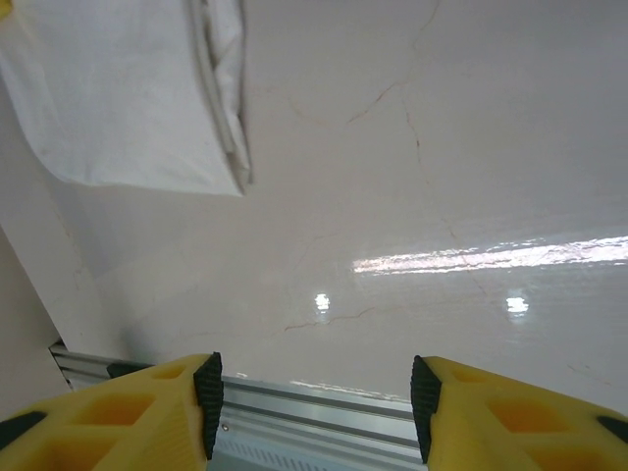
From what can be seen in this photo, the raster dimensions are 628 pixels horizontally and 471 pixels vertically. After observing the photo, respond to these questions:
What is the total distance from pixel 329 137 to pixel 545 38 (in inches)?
4.82

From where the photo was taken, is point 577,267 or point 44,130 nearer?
point 577,267

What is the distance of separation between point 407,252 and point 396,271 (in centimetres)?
1.7

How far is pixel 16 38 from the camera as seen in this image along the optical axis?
0.361 m

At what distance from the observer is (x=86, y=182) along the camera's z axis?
0.374 metres

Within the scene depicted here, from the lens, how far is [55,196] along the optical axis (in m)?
0.463

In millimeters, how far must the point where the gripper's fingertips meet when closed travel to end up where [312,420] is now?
313

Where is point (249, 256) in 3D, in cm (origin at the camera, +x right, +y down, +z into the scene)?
(-5.3, 1.8, 32.6)

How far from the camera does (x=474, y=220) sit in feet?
0.717

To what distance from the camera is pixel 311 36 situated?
0.226 metres

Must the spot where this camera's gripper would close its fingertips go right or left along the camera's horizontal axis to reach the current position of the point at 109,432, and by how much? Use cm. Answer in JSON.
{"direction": "left", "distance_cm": 3.2}

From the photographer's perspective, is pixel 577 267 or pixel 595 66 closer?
pixel 595 66

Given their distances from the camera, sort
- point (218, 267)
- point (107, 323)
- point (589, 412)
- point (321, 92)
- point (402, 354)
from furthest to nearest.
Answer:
point (107, 323), point (218, 267), point (402, 354), point (321, 92), point (589, 412)

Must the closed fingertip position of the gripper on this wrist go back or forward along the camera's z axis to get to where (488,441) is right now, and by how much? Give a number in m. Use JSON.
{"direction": "back", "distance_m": 0.037}

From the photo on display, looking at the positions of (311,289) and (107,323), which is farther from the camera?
(107,323)

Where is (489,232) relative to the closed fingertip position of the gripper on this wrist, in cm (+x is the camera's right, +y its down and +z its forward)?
(9.9, -3.6, 12.3)

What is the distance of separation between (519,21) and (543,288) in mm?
138

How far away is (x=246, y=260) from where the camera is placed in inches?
12.99

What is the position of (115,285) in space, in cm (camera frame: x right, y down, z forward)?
(-24.1, 6.1, 47.0)

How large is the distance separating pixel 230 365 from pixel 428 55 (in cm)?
34.5

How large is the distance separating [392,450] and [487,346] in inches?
5.79

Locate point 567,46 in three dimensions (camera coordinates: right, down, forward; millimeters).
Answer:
(113, -83, 168)

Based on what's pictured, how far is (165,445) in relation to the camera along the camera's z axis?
62mm

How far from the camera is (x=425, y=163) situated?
220 mm

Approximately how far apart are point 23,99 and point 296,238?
30.9 cm

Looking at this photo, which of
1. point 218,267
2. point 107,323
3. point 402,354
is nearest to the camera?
point 402,354

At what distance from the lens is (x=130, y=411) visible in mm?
72
